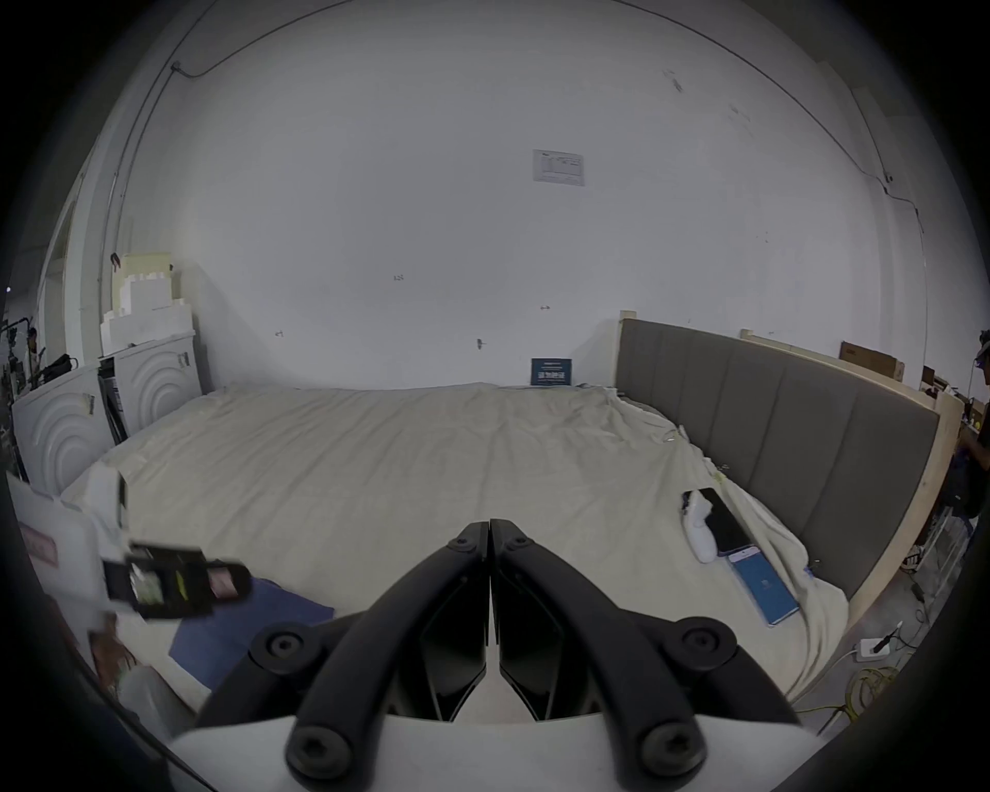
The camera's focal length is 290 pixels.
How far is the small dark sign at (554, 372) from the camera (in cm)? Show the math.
Actual size ≈ 17.8 cm
Endpoints: (531, 372), (571, 372)
Size in the image = 571 - 531 = 40 px
Distance = focal length · actual size / size in the image = 290 · 17.8 / 40 = 129.1 cm
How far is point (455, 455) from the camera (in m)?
0.66
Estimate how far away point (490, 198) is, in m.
1.02
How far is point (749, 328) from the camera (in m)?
1.21
